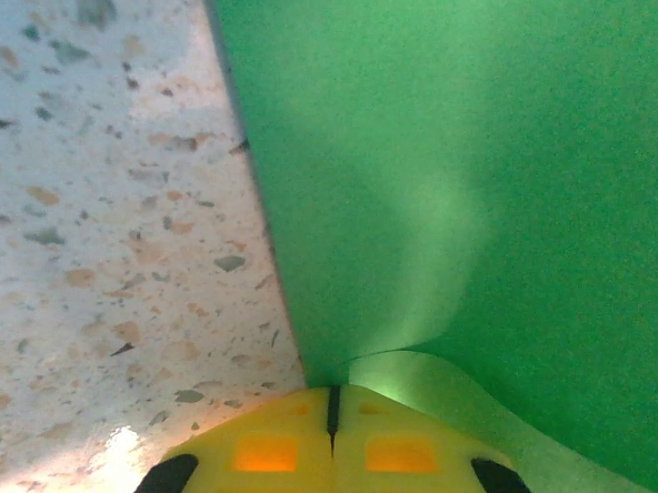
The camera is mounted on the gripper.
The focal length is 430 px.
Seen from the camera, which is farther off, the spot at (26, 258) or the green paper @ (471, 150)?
The green paper @ (471, 150)
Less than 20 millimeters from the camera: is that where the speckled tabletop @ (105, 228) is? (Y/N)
N
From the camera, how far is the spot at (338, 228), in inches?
Roughly 3 inches
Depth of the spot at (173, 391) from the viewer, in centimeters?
Roughly 7 centimeters
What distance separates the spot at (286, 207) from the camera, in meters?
Roughly 0.06 meters
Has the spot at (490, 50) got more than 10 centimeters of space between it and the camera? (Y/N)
N
